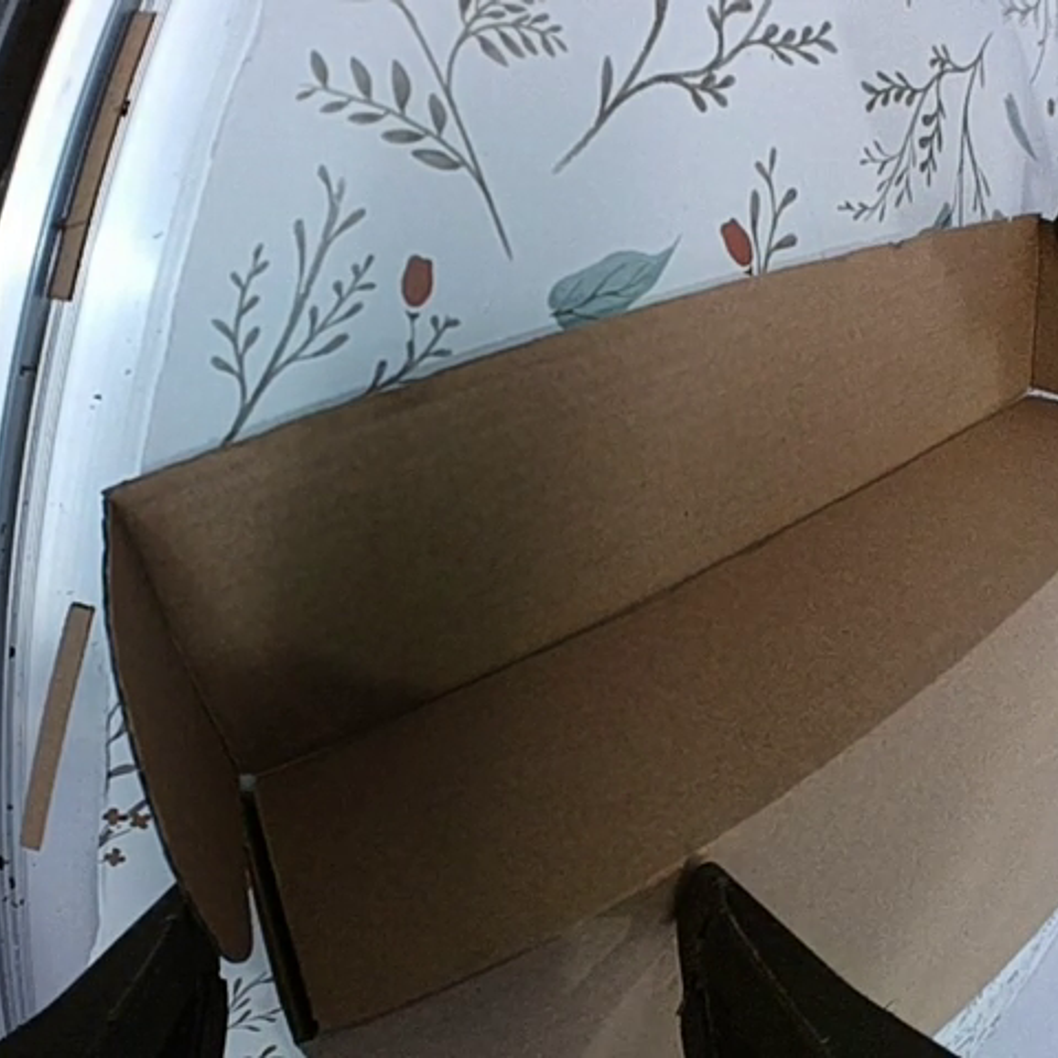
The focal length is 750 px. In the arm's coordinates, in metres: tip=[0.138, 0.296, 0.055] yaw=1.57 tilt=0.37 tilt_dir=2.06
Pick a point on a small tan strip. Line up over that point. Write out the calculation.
Small tan strip: at (80, 616)
Where the gripper would land: (448, 913)
Gap right in the picture ≈ -0.050 m
Gap up in the picture ≈ 0.026 m
Picture right, in the arm's axes = (cos(yaw), sin(yaw)) = (cos(1.57), sin(1.57)) = (0.001, 1.000)
Picture up, in the arm's axes = (-sin(yaw), cos(yaw)) = (-1.000, 0.001)
Move = gap right · picture right + gap up · picture up = -0.050 · (0.001, 1.000) + 0.026 · (-1.000, 0.001) = (-0.026, -0.050) m
Target = tip + move = (0.138, 0.296) + (-0.026, -0.050) = (0.112, 0.246) m
Distance to move = √((-0.026)² + (-0.050)²) = 0.056 m
Lined up before moving (within 0.02 m)? 0.056 ≥ 0.02, so no
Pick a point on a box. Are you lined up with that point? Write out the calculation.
Box: at (748, 574)
Where the gripper would land: (448, 913)
Gap right in the picture ≈ 0.077 m
Gap up in the picture ≈ 0.027 m
Picture right, in the arm's axes = (cos(yaw), sin(yaw)) = (cos(1.57), sin(1.57)) = (0.001, 1.000)
Picture up, in the arm's axes = (-sin(yaw), cos(yaw)) = (-1.000, 0.001)
Move = gap right · picture right + gap up · picture up = 0.077 · (0.001, 1.000) + 0.027 · (-1.000, 0.001) = (-0.027, 0.077) m
Target = tip + move = (0.138, 0.296) + (-0.027, 0.077) = (0.111, 0.373) m
Distance to move = √((-0.027)² + 0.077²) = 0.082 m
Lined up (within 0.02 m)? 0.082 ≥ 0.02, so no
